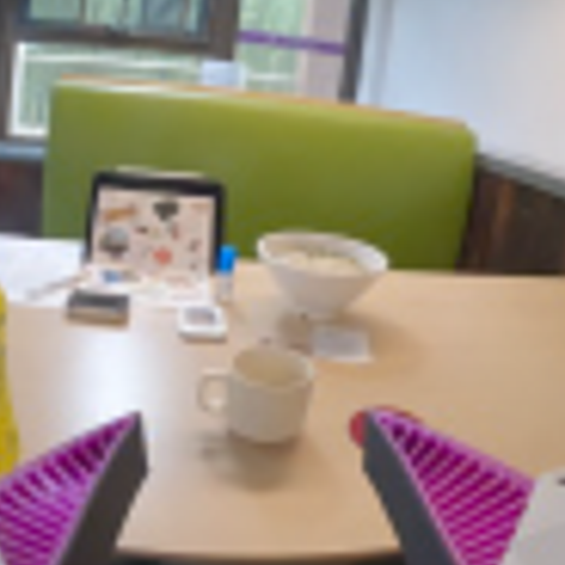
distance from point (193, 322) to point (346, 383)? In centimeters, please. roughly 23 cm
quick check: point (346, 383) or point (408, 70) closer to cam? point (346, 383)
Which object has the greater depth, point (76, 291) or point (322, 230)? point (322, 230)
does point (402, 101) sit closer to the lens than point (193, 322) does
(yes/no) no
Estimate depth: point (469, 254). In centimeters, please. roughly 173 cm
